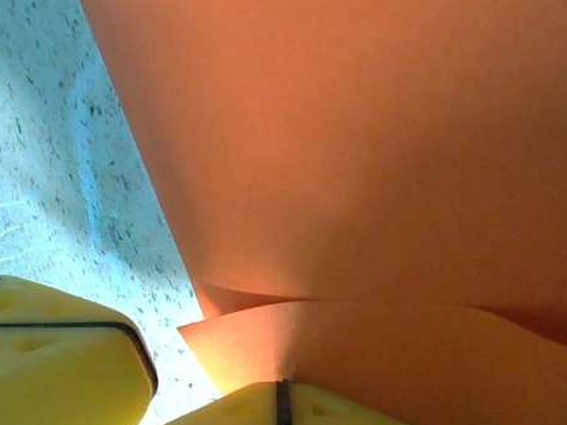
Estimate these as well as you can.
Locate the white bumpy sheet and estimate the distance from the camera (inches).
I'd need a view that shows the white bumpy sheet, and this one doesn't.
Of the two, the spot at (36,8) and the sheet at (405,131), which is closest to the camera?
The sheet at (405,131).
What distance separates the spot at (246,298) from the camera? A rough figure will do.
4 inches.
